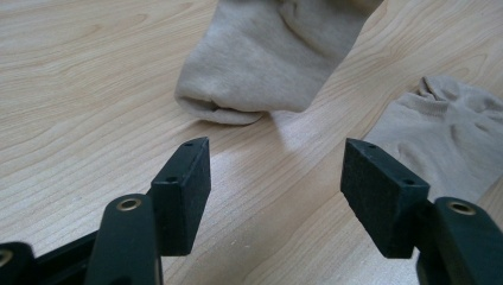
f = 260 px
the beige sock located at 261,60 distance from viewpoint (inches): 5.9
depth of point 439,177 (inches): 6.6
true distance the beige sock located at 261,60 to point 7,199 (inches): 6.1
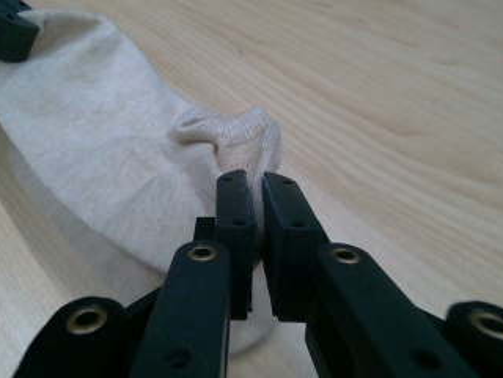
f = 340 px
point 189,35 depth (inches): 10.5
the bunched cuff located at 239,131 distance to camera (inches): 4.6
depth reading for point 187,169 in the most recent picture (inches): 4.4
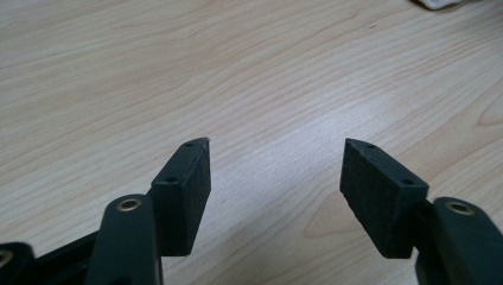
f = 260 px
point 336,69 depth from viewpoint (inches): 7.4
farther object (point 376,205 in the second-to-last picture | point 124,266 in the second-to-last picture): point 376,205 in the second-to-last picture
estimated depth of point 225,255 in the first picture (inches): 5.2
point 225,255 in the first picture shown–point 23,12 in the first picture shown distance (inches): 10.5
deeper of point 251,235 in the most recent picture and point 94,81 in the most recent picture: point 94,81 in the most recent picture
